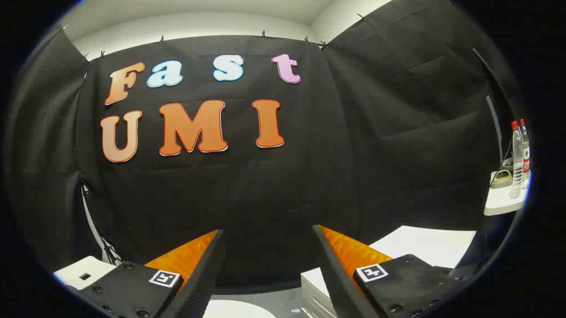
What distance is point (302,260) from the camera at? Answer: roughly 45.3 inches
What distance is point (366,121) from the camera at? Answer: roughly 44.4 inches
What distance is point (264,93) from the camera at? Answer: roughly 45.6 inches
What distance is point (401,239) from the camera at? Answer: roughly 20.7 inches
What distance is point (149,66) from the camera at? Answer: roughly 35.8 inches
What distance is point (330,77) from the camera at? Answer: roughly 52.4 inches
